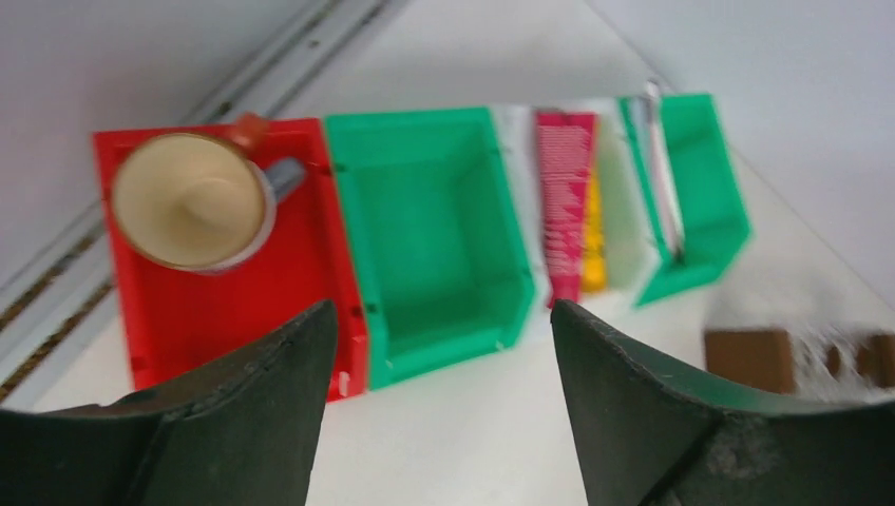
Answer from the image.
The mug is on the left or the right of the end effector? left
if the hand moves 21 cm straight ahead, does it still fall short of the mug
(yes/no) no
